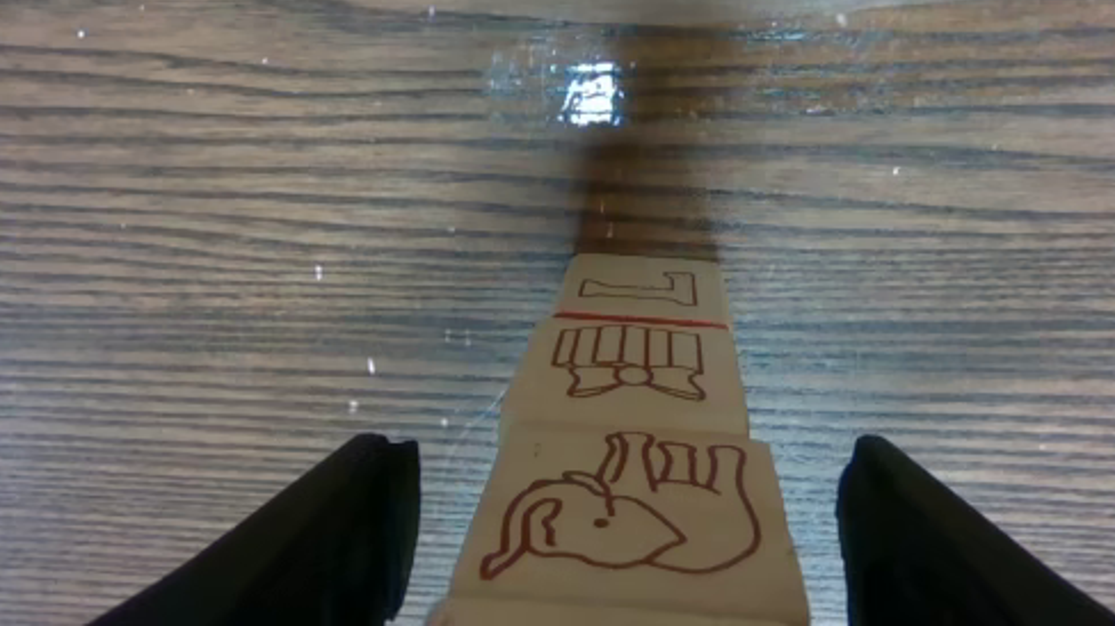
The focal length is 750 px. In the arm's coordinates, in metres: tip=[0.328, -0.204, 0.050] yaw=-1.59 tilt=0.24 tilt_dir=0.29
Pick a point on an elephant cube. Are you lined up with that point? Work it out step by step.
Elephant cube: pixel (629, 519)
Spot straight below the gripper: (619, 321)
Offset right in the picture: about 0.005 m
Offset up in the picture: about 0.010 m (as if seen from straight overhead; perspective puts the point's pixel below the landing spot)
Picture right, in the arm's axes = (cos(yaw), sin(yaw)) = (cos(-1.59), sin(-1.59)) = (-0.019, -1.000)
Picture up, in the arm's axes = (-sin(yaw), cos(yaw)) = (1.000, -0.019)
Move = offset right * picture right + offset up * picture up = 0.005 * (-0.019, -1.000) + 0.010 * (1.000, -0.019) = (0.010, -0.005) m
Target = tip + move = (0.328, -0.204) + (0.010, -0.005) = (0.338, -0.209) m
Length of the move = sqrt(0.010^2 + (-0.005)^2) = 0.011 m
Lined up (within 0.02 m)? 0.011 < 0.02, so yes
